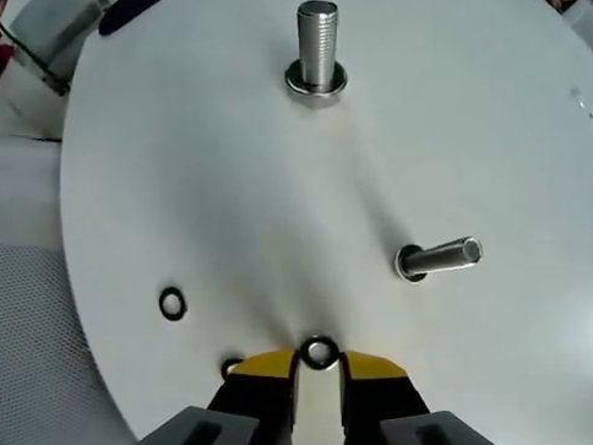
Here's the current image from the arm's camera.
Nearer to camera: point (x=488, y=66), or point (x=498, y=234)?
point (x=498, y=234)
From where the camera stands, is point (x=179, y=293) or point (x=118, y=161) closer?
point (x=179, y=293)
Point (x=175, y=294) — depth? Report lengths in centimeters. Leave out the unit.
12.9
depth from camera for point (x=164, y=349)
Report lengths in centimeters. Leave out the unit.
12.2
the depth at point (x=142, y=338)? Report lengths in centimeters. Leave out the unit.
12.4
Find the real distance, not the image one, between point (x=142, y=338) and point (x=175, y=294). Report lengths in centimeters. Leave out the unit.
3.9
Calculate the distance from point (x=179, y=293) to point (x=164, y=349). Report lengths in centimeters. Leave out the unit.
3.6
